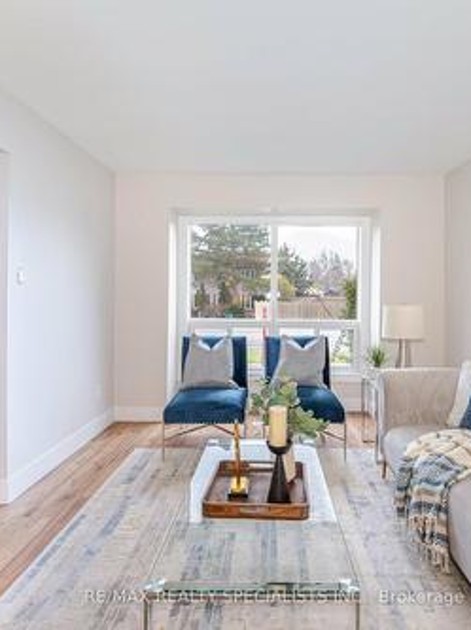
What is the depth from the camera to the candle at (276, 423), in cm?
212.9
